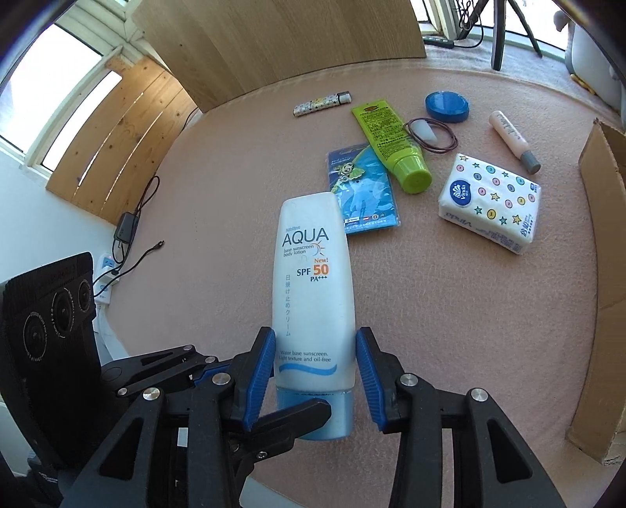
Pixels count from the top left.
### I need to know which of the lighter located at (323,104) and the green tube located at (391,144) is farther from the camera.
The more distant is the lighter.

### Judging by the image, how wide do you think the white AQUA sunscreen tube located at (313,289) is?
Somewhere near 0.04 meters.

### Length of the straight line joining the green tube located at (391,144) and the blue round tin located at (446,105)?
Best guess: 0.09 meters.

